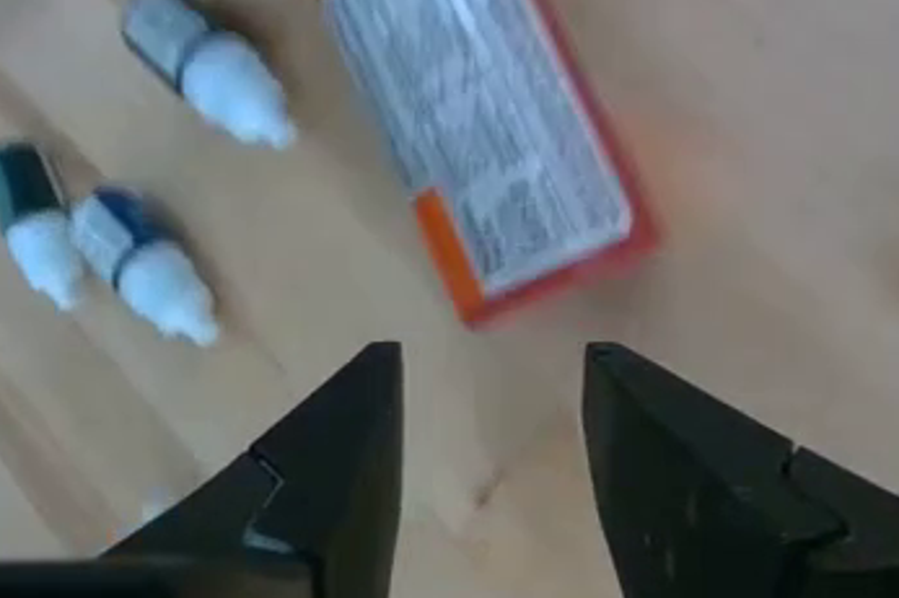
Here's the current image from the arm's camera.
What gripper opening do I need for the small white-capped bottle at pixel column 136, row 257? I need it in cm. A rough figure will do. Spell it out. Two centimetres
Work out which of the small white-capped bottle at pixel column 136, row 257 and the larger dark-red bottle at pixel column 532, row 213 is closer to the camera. The larger dark-red bottle
